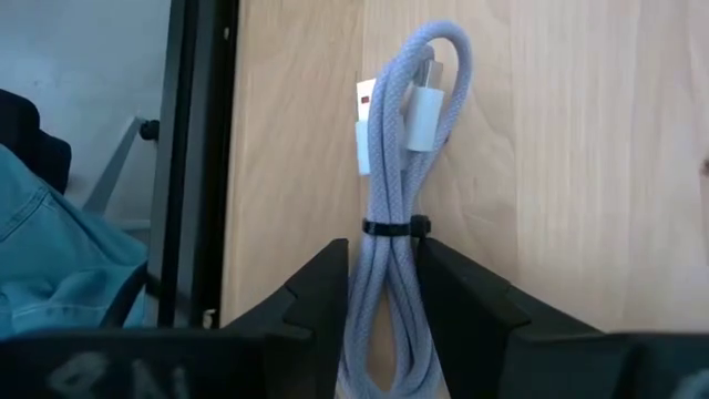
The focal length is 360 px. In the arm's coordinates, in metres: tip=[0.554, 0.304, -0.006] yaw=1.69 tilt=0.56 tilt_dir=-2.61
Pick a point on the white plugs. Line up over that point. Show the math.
White plugs: pixel (421, 116)
Going straight down, the gripper lands at: (386, 260)
Offset right in the picture ≈ 0.013 m
Offset up in the picture ≈ 0.039 m
Picture right, in the arm's axes = (cos(yaw), sin(yaw)) = (cos(1.69), sin(1.69)) = (-0.119, 0.993)
Picture up, in the arm's axes = (-sin(yaw), cos(yaw)) = (-0.993, -0.119)
Move = offset right × picture right + offset up × picture up = 0.013 × (-0.119, 0.993) + 0.039 × (-0.993, -0.119) = (-0.040, 0.008) m
Goal = tip + move = (0.554, 0.304) + (-0.040, 0.008) = (0.514, 0.312) m
Distance to move = √((-0.040)² + 0.008²) = 0.041 m
Already lined up (within 0.02 m)? 0.041 ≥ 0.02, so no
